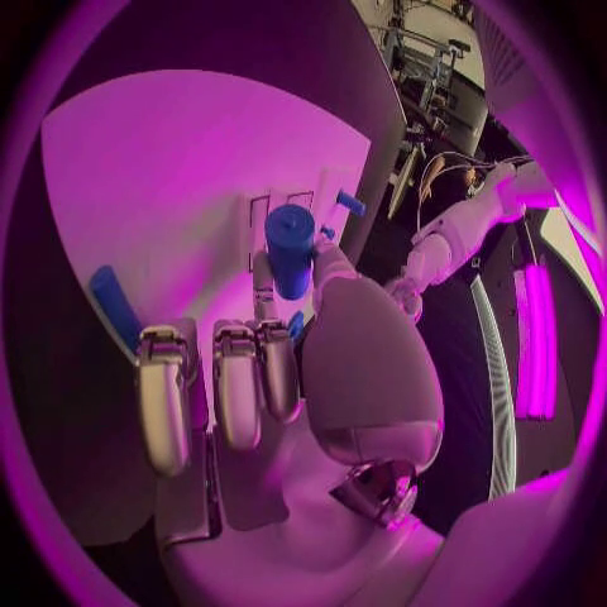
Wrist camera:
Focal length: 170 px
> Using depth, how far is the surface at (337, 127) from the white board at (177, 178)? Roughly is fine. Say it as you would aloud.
Eighteen centimetres
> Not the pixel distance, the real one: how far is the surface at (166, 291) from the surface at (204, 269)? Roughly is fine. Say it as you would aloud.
Three centimetres
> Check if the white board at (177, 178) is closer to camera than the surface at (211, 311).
Yes
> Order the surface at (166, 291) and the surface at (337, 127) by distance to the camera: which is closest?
The surface at (166, 291)
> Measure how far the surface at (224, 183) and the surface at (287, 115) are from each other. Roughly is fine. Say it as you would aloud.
Seven centimetres
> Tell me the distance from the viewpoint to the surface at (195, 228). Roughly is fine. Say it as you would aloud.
Ten centimetres
